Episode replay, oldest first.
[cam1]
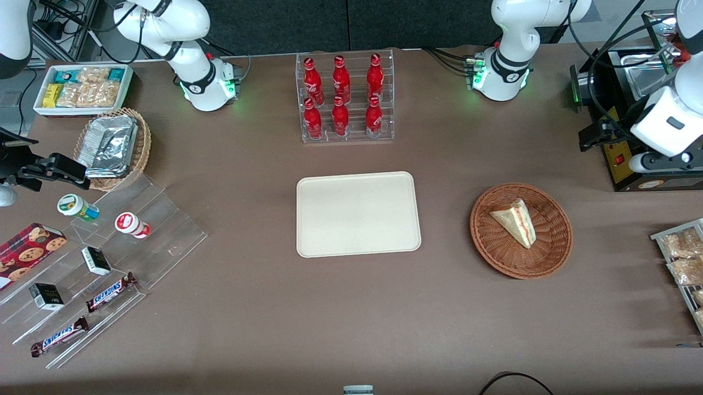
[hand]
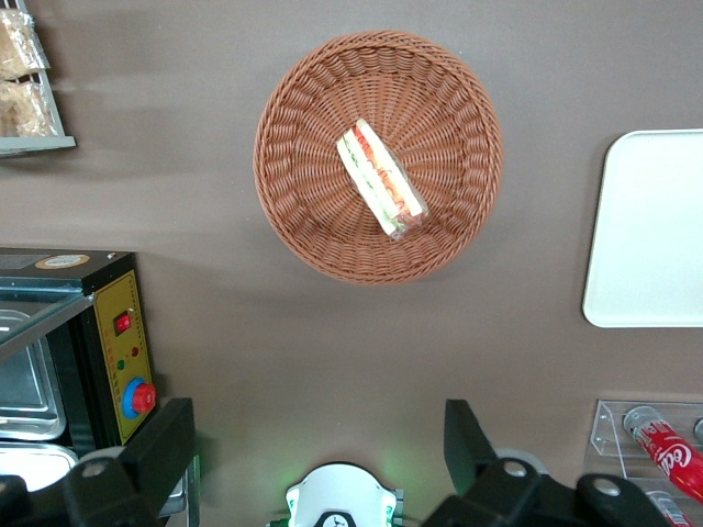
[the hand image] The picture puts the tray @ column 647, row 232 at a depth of 561mm.
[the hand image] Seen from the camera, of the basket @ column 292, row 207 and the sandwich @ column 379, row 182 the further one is the basket.
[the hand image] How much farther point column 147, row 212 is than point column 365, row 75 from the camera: 84mm.
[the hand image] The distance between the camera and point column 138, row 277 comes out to 633mm.
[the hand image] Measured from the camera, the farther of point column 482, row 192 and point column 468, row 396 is point column 468, row 396.
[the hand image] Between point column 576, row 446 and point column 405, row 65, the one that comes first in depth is point column 405, row 65.
